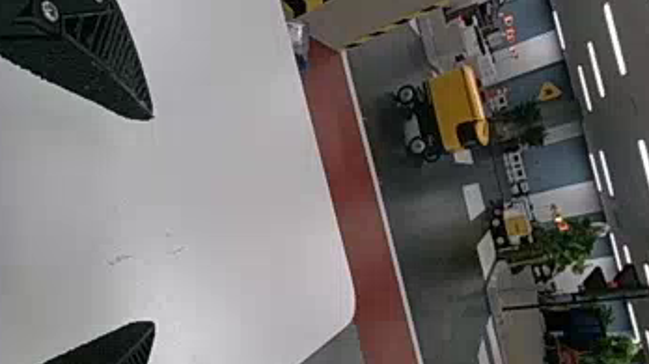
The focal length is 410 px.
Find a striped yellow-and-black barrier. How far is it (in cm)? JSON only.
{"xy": [375, 34], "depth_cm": 280.9}
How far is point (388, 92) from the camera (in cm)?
405.4
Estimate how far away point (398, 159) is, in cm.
377.7
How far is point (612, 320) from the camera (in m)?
10.876
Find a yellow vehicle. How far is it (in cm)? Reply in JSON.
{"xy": [446, 120], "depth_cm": 383.9}
